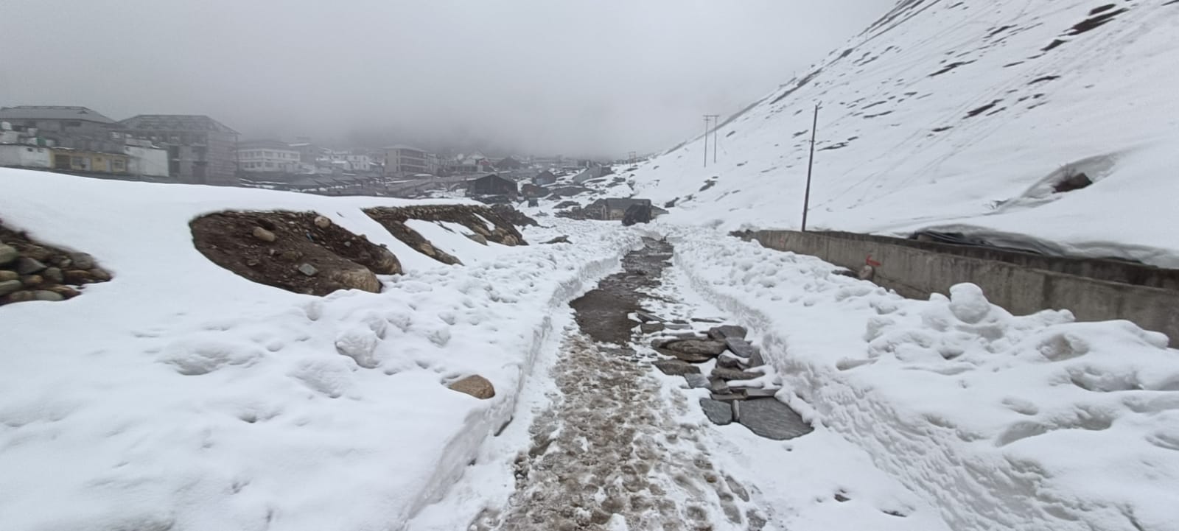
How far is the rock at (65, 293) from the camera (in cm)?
397.5
